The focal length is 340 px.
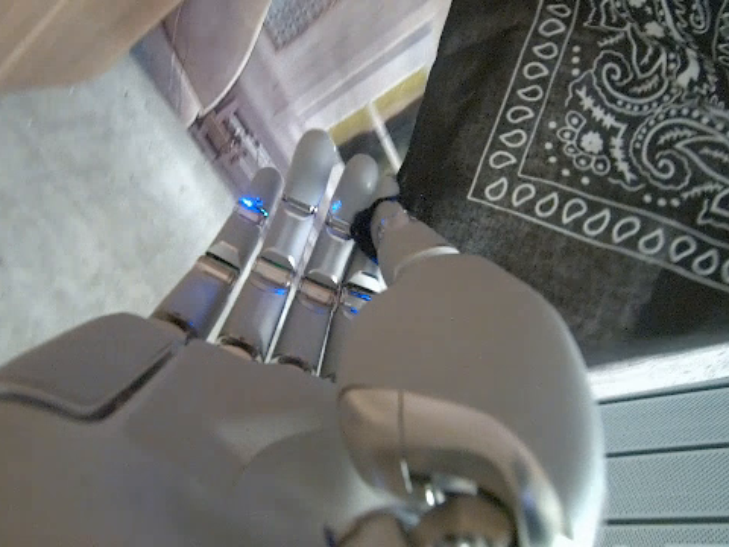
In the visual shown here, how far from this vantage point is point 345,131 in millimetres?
538

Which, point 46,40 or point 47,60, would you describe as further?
point 47,60

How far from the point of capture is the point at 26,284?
341 millimetres

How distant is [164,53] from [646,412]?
1.71 metres

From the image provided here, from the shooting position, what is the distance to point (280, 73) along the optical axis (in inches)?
19.61

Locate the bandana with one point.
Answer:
(597, 137)

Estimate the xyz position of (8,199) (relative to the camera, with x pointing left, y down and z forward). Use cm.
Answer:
(40.6, -7.8, 34.6)

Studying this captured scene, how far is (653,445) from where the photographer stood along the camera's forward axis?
122.3 centimetres

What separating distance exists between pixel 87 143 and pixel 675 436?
68.94 inches

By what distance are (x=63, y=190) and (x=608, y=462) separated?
1629mm

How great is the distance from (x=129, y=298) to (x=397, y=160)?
1.465 feet

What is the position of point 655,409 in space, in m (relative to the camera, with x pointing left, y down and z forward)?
(-1.024, 0.451, 1.307)

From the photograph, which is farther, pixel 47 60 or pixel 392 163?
pixel 392 163

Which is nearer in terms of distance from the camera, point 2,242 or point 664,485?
point 2,242

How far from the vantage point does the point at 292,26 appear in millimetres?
470

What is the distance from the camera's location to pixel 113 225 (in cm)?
45.7

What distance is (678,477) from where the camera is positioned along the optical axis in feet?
3.74

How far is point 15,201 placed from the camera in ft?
1.16
